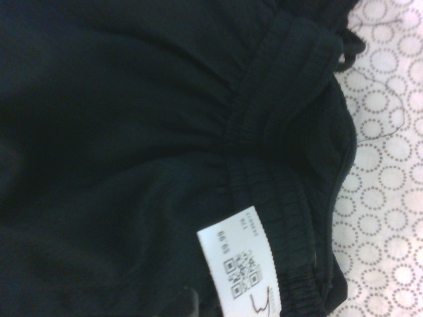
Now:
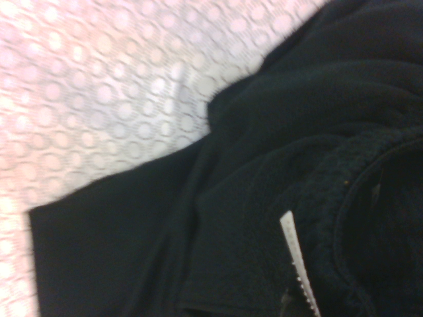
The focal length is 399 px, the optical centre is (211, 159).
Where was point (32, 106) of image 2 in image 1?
out of view
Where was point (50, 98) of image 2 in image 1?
out of view
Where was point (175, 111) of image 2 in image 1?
out of view
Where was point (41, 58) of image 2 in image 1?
out of view
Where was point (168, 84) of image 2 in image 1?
out of view
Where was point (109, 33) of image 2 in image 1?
out of view
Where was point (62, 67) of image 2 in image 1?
out of view
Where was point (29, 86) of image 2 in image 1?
out of view
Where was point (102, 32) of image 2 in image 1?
out of view
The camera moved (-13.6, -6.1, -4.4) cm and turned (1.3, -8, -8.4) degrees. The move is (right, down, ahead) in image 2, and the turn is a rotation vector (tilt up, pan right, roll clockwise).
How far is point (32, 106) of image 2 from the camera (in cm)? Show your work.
Match in image 1: out of view, so can't triangulate
Estimated depth ≈ 35.9 cm
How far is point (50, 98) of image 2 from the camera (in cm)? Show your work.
Match in image 1: out of view, so can't triangulate
Estimated depth ≈ 35.9 cm
